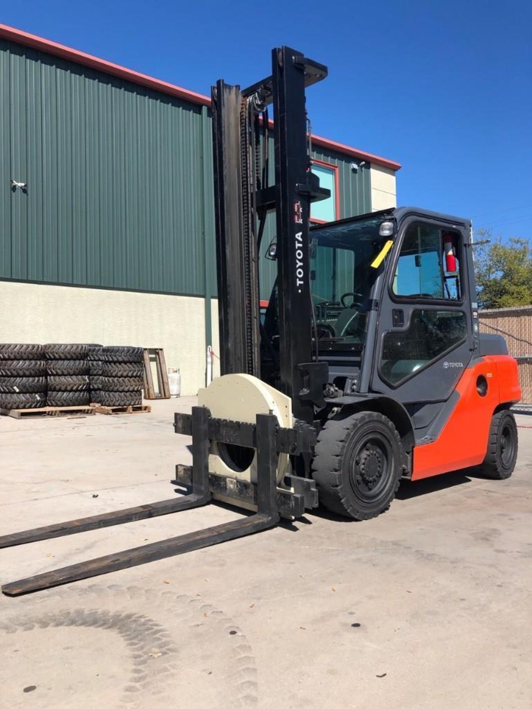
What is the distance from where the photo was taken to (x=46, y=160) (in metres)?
16.2

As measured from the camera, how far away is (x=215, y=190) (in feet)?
19.5

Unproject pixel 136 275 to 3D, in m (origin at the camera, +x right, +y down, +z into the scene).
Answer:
(-3.73, -2.28, 18.09)

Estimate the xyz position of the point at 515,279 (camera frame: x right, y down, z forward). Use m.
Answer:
(16.69, -5.04, 42.19)

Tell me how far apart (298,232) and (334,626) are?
10.9 ft

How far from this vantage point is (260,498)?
5.14m

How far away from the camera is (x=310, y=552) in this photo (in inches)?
185

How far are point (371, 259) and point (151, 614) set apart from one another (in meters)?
3.86

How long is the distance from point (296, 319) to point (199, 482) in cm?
176

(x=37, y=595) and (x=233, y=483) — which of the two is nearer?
(x=37, y=595)

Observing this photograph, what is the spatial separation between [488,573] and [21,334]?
13.9 metres

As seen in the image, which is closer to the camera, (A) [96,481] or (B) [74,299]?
(A) [96,481]

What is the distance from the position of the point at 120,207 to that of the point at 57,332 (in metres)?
4.00

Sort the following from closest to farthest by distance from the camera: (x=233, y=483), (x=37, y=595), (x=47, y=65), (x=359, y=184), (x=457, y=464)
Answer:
(x=37, y=595) → (x=233, y=483) → (x=457, y=464) → (x=47, y=65) → (x=359, y=184)

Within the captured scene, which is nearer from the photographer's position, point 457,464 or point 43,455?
point 457,464

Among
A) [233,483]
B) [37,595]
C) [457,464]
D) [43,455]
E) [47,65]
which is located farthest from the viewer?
[47,65]

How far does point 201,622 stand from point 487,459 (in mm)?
4855

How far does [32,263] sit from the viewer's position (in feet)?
52.0

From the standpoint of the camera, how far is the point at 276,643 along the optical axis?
328 cm

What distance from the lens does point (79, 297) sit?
1678 centimetres

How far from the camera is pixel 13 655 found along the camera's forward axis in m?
3.17

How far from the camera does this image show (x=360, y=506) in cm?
543

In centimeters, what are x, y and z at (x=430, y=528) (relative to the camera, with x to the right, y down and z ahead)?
(141, 149, 539)
